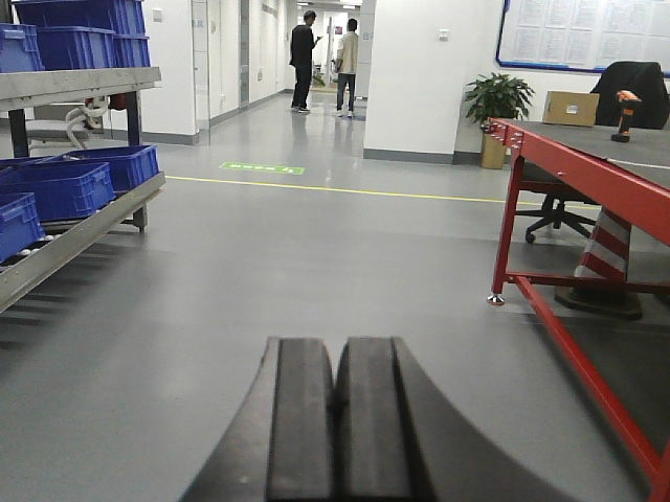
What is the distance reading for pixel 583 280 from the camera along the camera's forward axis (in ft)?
7.280

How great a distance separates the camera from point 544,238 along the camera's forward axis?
313.7 cm

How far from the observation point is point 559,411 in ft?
5.246

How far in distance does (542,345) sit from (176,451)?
1.346 m

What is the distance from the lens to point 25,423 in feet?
4.690

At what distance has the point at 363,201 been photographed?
12.222 feet

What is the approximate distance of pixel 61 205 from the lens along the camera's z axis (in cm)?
198.9

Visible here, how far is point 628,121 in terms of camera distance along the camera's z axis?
6.322 feet

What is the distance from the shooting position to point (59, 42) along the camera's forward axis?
1.826m

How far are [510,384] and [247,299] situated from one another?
1.086 metres

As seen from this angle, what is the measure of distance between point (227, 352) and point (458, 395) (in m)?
0.788

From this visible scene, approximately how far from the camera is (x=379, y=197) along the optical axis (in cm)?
386.8

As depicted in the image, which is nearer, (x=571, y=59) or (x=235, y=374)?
(x=235, y=374)

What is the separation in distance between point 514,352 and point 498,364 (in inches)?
4.53

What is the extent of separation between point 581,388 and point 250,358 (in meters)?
1.108

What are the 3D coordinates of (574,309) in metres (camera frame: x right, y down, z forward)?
(1.026, 0.314, 2.236)

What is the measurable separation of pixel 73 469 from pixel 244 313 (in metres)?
0.878

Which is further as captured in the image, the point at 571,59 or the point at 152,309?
the point at 571,59

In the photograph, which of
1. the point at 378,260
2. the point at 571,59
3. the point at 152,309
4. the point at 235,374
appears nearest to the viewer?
the point at 235,374

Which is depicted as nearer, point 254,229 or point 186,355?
point 186,355

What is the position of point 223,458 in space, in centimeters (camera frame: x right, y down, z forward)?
(-1.7, 3.4, 8.0)

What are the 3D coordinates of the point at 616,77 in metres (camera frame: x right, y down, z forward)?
(1.591, -0.901, 2.951)

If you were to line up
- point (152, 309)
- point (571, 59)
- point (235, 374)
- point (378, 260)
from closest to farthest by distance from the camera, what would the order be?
point (235, 374)
point (152, 309)
point (378, 260)
point (571, 59)
